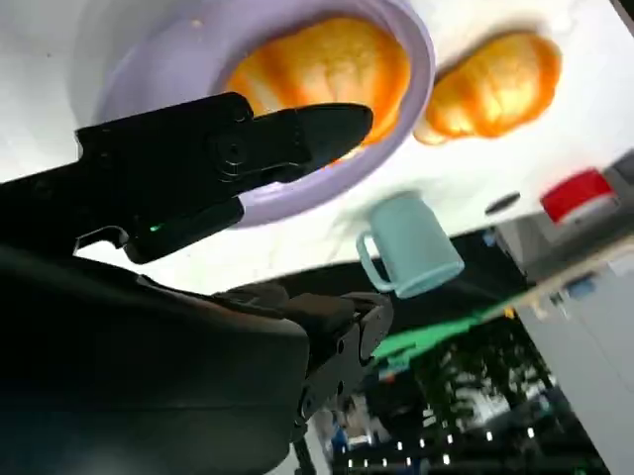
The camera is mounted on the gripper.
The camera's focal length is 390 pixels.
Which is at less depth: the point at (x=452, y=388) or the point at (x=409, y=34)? The point at (x=409, y=34).
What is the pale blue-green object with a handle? A mug
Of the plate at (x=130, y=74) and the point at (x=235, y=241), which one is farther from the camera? The point at (x=235, y=241).
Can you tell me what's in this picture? A black robot gripper reaches over a white table with a purple dish holding a piece of bread, another piece of bread beside it, a pale teal mug and a red item, with a cluttered room beyond.
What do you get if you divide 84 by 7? Dividing 84 by 7 gives 12.
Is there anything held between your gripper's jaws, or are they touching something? Possibly the bread in the purple dish
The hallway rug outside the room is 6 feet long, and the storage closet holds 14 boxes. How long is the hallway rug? 6 feet
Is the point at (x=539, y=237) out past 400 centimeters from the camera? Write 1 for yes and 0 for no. 0
